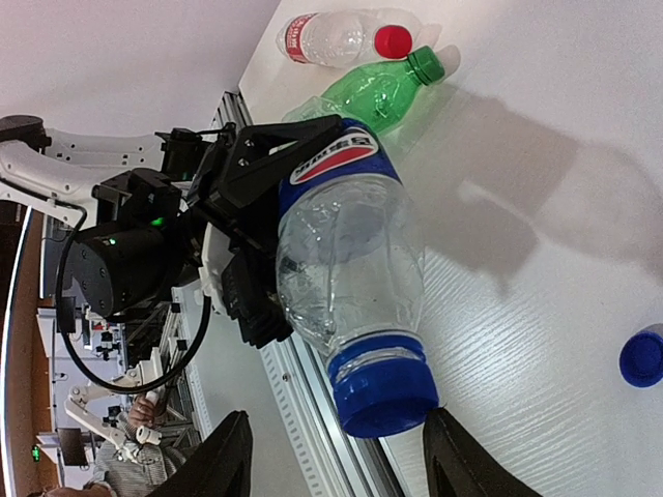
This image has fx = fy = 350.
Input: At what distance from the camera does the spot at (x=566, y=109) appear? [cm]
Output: around 18.5 cm
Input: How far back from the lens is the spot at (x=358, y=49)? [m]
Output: around 0.338 m
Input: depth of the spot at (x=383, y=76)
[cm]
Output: around 27.3 cm
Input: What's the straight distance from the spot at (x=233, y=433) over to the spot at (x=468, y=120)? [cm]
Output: around 25.8 cm
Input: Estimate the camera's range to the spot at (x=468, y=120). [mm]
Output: around 248 mm
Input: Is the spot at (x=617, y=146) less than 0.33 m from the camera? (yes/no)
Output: yes
